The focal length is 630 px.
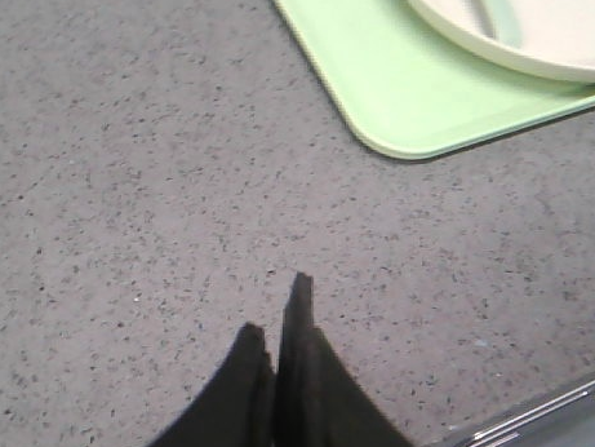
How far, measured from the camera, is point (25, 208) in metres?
0.31

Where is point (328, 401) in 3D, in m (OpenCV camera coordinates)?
(0.004, 0.024, 0.085)

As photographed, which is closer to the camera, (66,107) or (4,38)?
(66,107)

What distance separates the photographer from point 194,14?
0.39m

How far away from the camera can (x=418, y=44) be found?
393mm

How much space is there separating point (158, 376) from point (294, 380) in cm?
18.6

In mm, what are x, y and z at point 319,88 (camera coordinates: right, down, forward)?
(13, -78, 368)

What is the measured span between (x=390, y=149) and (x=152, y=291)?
0.14m

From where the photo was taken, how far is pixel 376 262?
1.017 ft

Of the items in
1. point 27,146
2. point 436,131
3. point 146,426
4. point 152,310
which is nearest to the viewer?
point 146,426

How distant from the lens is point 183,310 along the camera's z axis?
0.29m

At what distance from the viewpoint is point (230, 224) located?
31.4 cm

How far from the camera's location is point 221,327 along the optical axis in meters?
0.28

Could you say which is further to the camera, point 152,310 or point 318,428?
point 152,310

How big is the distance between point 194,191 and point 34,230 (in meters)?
0.08

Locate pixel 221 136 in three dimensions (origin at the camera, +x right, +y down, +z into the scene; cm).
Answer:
(-4.1, -4.7, 34.3)

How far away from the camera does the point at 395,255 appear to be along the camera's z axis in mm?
313

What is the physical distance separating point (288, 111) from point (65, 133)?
0.12m

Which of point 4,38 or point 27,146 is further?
point 4,38

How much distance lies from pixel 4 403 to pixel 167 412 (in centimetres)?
6.6

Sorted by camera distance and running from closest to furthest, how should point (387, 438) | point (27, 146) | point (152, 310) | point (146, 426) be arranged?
1. point (387, 438)
2. point (146, 426)
3. point (152, 310)
4. point (27, 146)

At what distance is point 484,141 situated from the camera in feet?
1.18

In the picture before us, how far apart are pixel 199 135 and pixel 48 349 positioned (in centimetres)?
13.5
